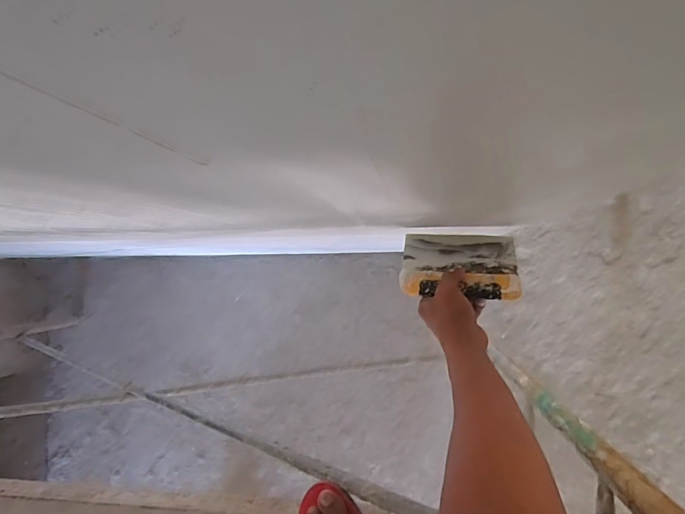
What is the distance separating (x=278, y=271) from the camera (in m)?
1.993

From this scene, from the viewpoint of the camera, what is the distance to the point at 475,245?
628 mm

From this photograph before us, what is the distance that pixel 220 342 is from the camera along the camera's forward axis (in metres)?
2.036

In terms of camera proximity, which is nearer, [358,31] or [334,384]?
[358,31]

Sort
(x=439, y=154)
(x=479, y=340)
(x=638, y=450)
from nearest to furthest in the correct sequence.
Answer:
(x=479, y=340) → (x=439, y=154) → (x=638, y=450)

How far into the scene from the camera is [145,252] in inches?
64.97

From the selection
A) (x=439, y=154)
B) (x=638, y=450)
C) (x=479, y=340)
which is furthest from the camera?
(x=638, y=450)

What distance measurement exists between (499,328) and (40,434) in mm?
2369

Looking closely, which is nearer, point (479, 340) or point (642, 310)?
point (479, 340)

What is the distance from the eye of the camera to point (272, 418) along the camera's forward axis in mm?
2027

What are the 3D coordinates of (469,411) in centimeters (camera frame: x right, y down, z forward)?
(11.6, 14.1, 41.0)

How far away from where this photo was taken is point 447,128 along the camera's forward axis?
0.566 meters

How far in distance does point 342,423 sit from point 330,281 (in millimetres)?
619

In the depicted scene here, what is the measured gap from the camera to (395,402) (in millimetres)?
1951

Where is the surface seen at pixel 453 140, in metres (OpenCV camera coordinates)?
(0.141, -0.148, 0.568)

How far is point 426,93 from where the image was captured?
54.9 centimetres

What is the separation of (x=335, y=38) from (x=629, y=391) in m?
1.860

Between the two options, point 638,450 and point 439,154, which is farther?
point 638,450

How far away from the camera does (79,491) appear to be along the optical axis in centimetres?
68.5

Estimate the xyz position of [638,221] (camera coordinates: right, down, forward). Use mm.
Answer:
(1170, -138, 1796)

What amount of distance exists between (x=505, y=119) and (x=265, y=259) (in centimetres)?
156.9

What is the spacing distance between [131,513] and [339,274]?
1.344 metres

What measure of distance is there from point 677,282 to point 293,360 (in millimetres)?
1599
